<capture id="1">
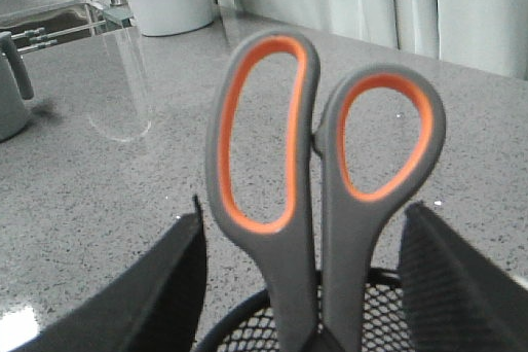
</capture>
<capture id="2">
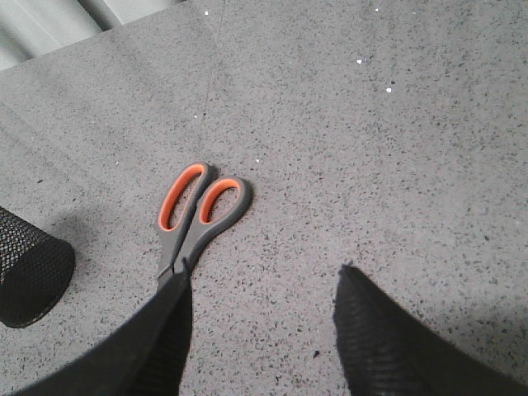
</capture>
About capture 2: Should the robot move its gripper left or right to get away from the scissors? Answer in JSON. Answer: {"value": "right"}
